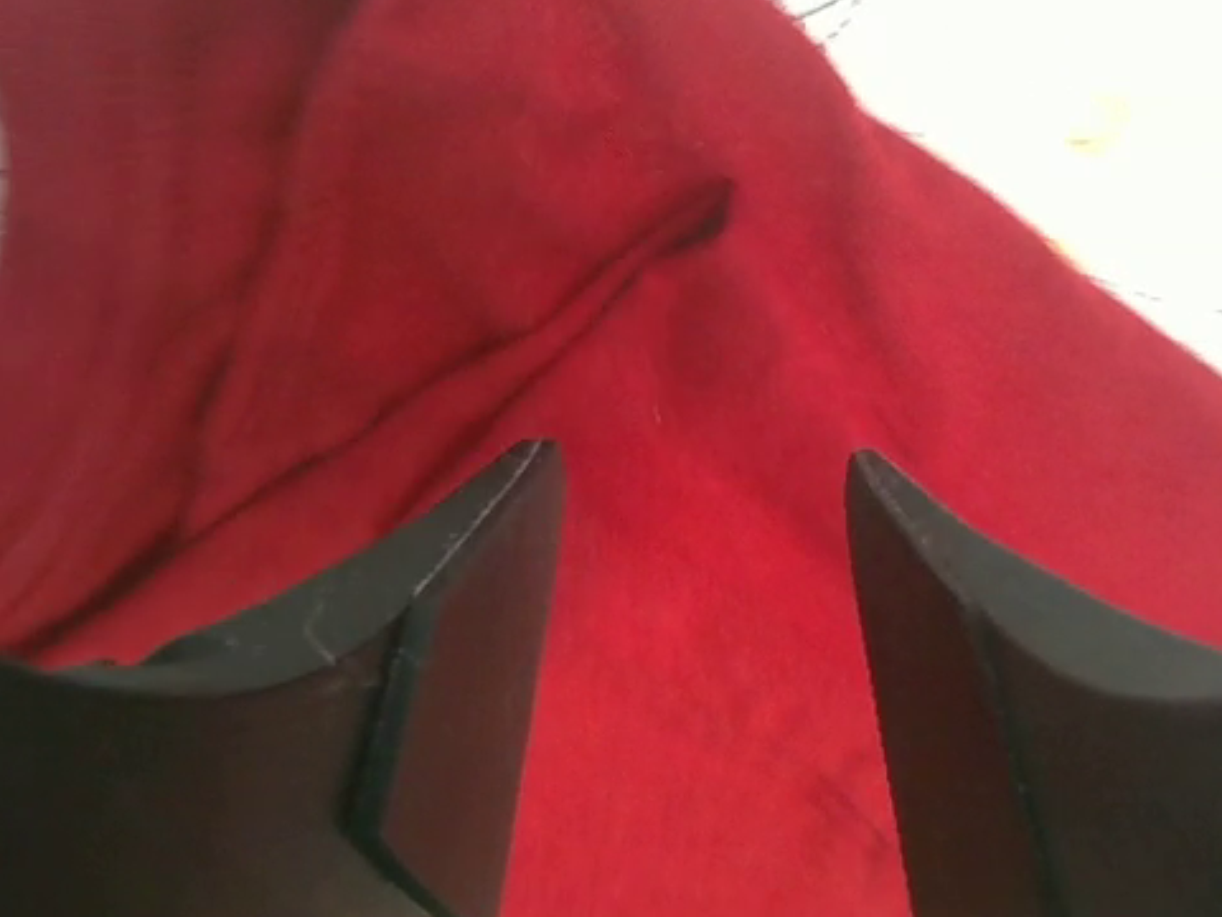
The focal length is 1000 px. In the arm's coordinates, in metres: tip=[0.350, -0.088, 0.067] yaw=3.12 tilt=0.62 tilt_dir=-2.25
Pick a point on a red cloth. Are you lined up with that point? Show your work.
Red cloth: pixel (415, 161)
Spot straight below the gripper: (604, 363)
Offset right in the picture ~ -0.032 m
Offset up in the picture ~ 0.042 m
Picture right, in the arm's axes = (cos(yaw), sin(yaw)) = (cos(3.12), sin(3.12)) = (-1.000, 0.022)
Picture up, in the arm's axes = (-sin(yaw), cos(yaw)) = (-0.022, -1.000)
Move = offset right * picture right + offset up * picture up = -0.032 * (-1.000, 0.022) + 0.042 * (-0.022, -1.000) = (0.031, -0.043) m
Goal = tip + move = (0.350, -0.088) + (0.031, -0.043) = (0.381, -0.131) m
Length of the move = sqrt(0.031**2 + (-0.043)**2) = 0.053 m
Lined up (within 0.02 m)? 0.053 >= 0.02, so no
